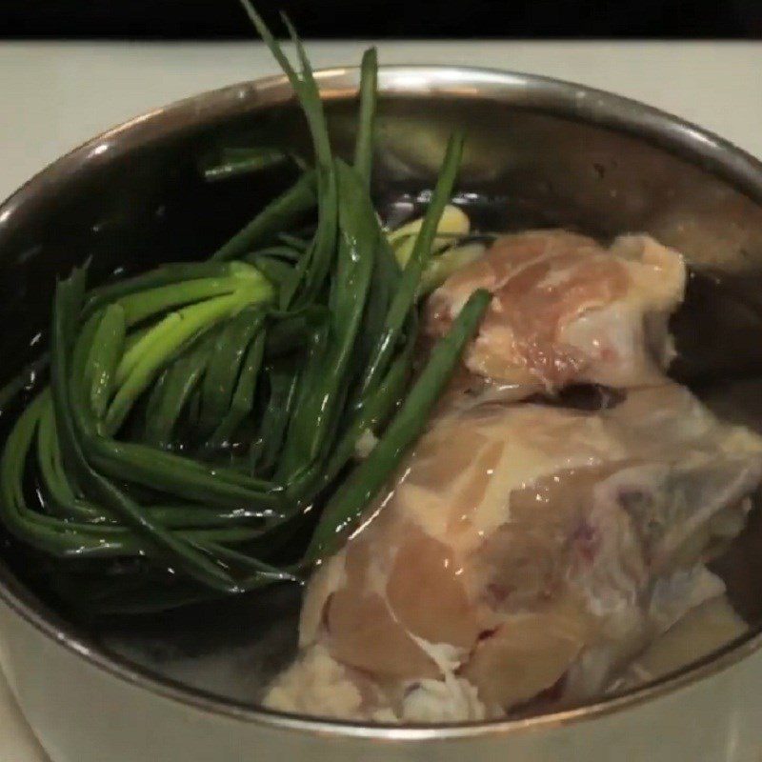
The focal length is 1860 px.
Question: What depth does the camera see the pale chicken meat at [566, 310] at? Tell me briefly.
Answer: About 0.620 m.

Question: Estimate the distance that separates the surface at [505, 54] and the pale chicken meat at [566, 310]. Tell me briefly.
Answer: approx 0.224 m

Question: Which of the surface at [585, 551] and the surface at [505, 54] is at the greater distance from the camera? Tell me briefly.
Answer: The surface at [505, 54] is more distant.

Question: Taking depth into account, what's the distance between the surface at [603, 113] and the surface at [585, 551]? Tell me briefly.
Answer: approx 0.191 m

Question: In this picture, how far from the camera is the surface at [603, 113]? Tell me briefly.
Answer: Its depth is about 0.670 m.

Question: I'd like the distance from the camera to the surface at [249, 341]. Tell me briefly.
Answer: Around 0.598 m.

